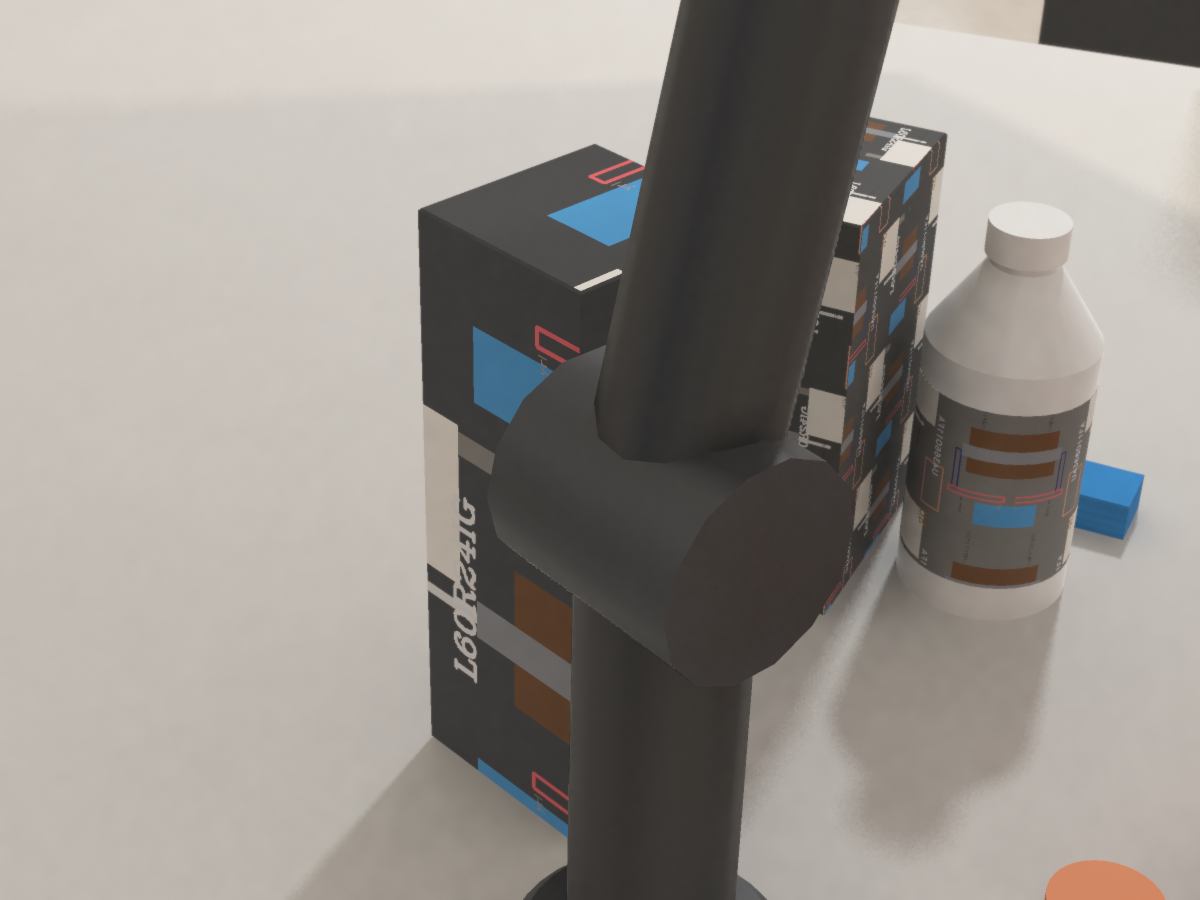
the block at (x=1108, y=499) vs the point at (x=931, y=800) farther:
block at (x=1108, y=499)
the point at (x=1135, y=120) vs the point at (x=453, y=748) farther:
point at (x=1135, y=120)
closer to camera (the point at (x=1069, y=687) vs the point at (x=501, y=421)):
point at (x=501, y=421)
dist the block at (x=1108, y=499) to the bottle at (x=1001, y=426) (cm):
11.1
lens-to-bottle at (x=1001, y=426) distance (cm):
76.4
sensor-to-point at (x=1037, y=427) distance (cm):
76.4
